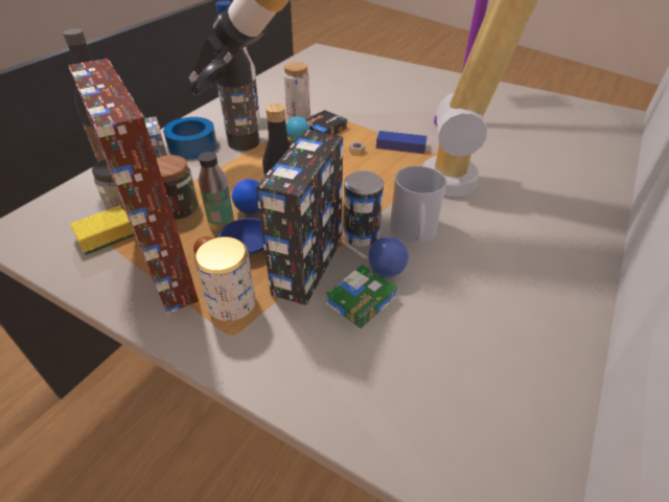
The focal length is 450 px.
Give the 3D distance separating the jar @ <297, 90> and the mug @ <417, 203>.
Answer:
~0.50 m.
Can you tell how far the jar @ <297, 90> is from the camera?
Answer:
~1.08 m.
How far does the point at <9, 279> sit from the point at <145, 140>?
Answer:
~0.76 m.
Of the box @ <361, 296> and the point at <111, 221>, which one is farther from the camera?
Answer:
The point at <111, 221>.
